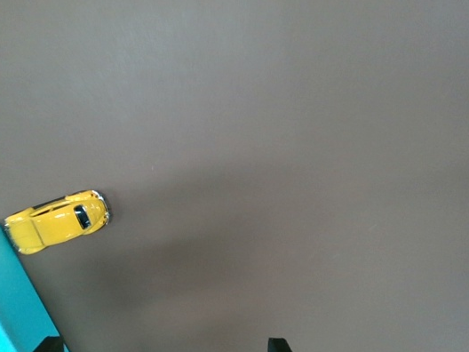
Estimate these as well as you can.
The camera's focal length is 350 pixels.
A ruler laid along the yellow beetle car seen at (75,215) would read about 11.0 cm.
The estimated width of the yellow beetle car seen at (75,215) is 4.5 cm.
